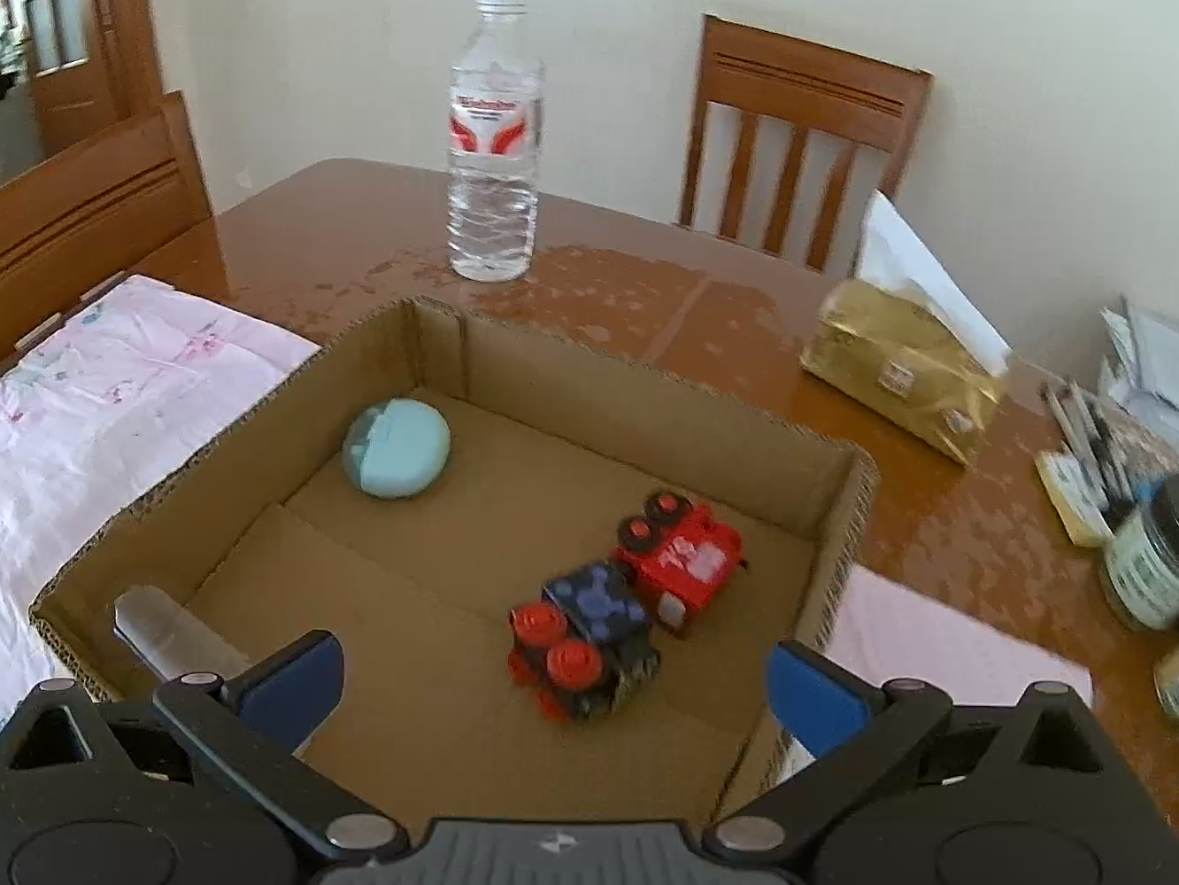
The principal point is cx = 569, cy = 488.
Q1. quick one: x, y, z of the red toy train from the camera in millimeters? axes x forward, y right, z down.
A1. (261, 50, 28)

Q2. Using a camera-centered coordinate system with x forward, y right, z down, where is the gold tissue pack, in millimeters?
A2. (362, 213, -69)

